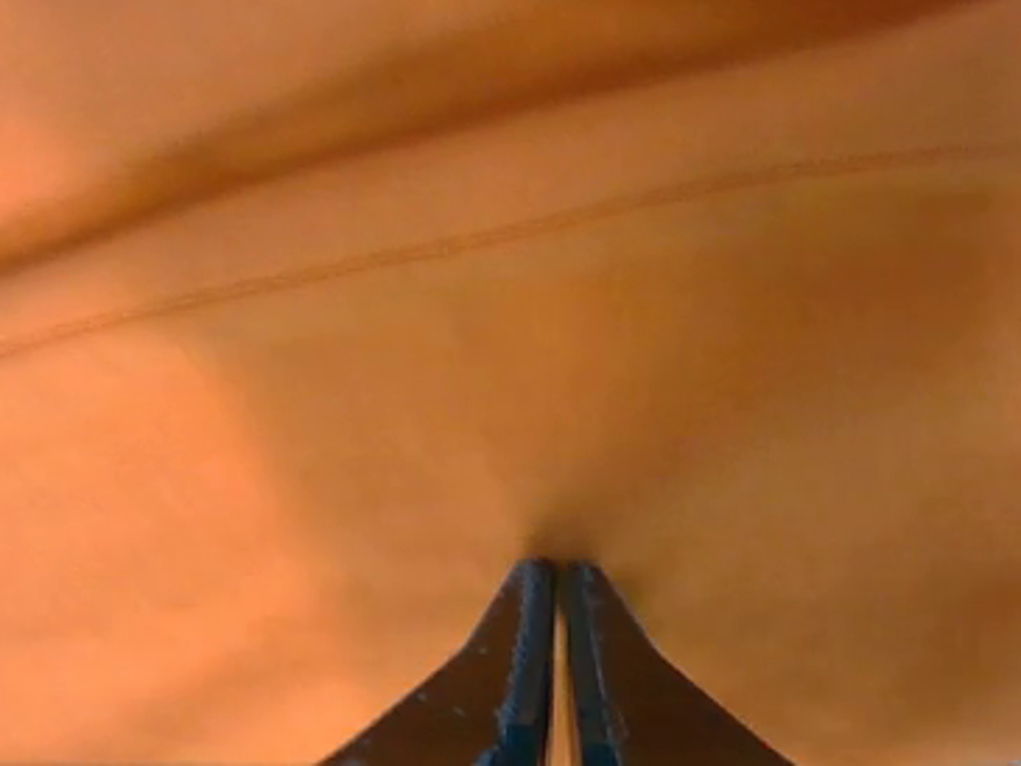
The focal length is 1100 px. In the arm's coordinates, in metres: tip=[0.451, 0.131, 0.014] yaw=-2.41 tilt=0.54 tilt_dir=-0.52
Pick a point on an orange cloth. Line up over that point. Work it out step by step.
Orange cloth: at (253, 205)
Going straight down, the gripper lands at: (557, 590)
Offset right in the image ≈ -0.038 m
Offset up in the image ≈ 0.052 m
Image right, in the arm's axes = (cos(yaw), sin(yaw)) = (cos(-2.41), sin(-2.41)) = (-0.744, -0.668)
Image up, in the arm's axes = (-sin(yaw), cos(yaw)) = (0.668, -0.744)
Move = offset right × image right + offset up × image up = -0.038 × (-0.744, -0.668) + 0.052 × (0.668, -0.744) = (0.063, -0.013) m
New position = tip + move = (0.451, 0.131) + (0.063, -0.013) = (0.514, 0.118) m
Length of the move = √(0.063² + (-0.013)²) = 0.064 m
Lined up before moving (within 0.02 m)? 0.064 ≥ 0.02, so no
